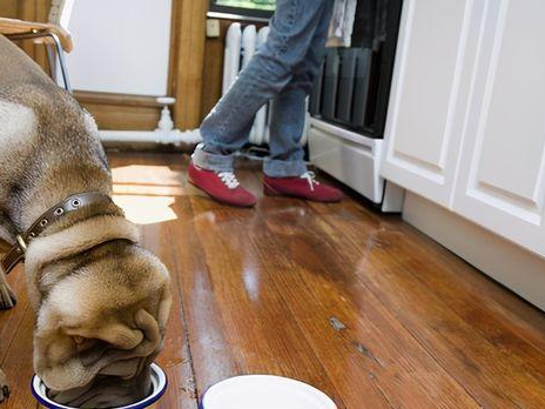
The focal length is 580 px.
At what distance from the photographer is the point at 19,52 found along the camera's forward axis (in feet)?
3.80

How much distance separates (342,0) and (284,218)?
977 millimetres

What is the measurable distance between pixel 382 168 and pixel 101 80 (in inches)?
69.8

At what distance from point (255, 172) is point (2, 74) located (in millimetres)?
2162

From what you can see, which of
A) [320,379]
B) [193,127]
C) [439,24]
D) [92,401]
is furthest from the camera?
[193,127]

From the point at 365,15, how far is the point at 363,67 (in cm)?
21

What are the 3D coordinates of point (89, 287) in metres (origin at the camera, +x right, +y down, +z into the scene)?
(-0.24, 0.11, 0.74)

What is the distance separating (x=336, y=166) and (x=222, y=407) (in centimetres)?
207

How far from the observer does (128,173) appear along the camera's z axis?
281 centimetres

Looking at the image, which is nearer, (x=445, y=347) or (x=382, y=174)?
(x=445, y=347)

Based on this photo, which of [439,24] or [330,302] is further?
[439,24]

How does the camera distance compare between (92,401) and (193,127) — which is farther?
(193,127)

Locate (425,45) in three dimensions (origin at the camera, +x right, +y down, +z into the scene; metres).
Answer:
(0.54, -0.57, 2.10)

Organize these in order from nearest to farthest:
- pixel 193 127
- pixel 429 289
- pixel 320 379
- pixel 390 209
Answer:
pixel 320 379
pixel 429 289
pixel 390 209
pixel 193 127

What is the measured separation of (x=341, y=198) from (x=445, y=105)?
752mm

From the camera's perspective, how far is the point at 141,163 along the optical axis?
3096 mm

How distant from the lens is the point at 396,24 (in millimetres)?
2272

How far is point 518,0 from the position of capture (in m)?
1.64

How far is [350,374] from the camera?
3.85 feet

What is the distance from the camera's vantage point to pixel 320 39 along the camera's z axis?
2428mm

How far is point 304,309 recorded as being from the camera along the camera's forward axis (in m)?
1.45

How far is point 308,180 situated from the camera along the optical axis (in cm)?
259

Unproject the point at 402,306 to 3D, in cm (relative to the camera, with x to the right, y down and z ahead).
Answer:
(34, 27, 154)
